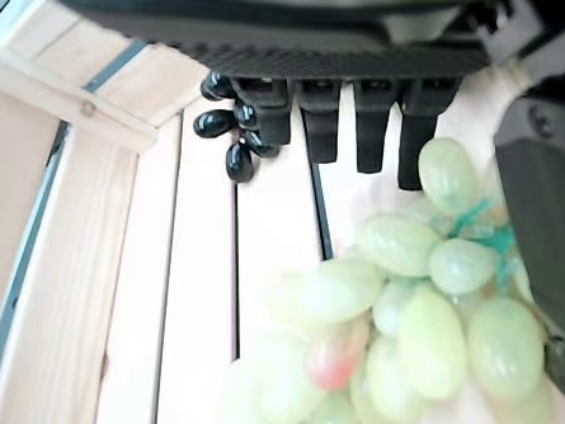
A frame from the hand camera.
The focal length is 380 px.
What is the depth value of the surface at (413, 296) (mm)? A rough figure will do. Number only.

127

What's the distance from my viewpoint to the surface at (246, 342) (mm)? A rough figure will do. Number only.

202

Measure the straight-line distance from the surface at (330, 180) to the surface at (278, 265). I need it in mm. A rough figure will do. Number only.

53

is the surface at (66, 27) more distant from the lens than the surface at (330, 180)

Yes.

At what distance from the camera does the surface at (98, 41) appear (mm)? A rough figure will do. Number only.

310

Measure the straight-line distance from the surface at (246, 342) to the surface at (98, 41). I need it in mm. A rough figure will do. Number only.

252

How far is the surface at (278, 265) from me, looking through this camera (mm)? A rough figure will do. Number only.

210

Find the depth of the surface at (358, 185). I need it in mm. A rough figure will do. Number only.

193

